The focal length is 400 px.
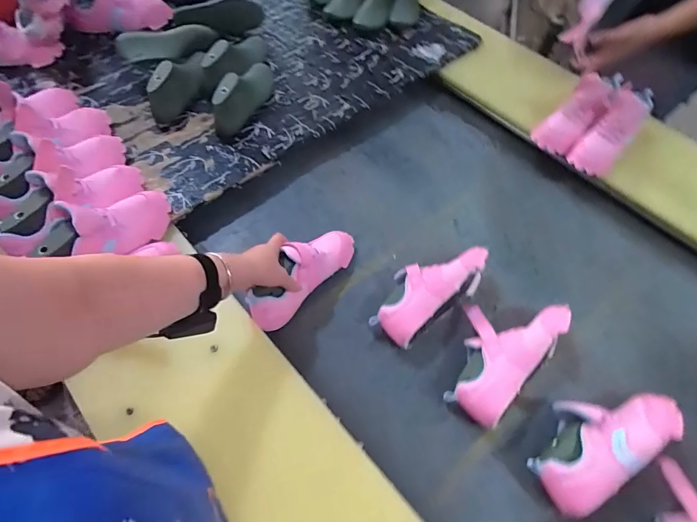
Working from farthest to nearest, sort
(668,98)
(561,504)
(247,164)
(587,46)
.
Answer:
(668,98), (587,46), (247,164), (561,504)

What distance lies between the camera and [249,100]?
34.96 inches

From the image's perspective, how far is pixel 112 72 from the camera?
96.6 centimetres

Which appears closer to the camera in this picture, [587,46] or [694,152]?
[694,152]

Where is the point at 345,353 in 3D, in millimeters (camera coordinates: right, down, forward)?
(-6, 159, 694)

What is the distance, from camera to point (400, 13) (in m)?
1.103

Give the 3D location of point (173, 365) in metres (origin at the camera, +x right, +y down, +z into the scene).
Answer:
(-0.269, 0.161, 0.624)

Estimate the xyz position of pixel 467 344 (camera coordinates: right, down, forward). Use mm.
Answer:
(199, 140, 679)

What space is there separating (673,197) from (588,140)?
0.802 ft

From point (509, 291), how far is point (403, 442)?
1.185 ft

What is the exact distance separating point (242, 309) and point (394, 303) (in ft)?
0.833

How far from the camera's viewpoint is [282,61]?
39.57 inches

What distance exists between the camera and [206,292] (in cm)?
50.3

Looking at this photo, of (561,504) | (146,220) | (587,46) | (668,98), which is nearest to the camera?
(561,504)

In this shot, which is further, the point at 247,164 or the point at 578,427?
the point at 247,164

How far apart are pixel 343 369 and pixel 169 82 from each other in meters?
0.703

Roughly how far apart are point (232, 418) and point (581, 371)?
59.7 cm

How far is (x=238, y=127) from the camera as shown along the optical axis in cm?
87.8

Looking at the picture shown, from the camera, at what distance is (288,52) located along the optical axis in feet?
3.343

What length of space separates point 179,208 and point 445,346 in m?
0.560

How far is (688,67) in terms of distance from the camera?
990mm

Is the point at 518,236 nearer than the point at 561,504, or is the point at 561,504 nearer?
the point at 561,504

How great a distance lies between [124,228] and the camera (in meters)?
0.691
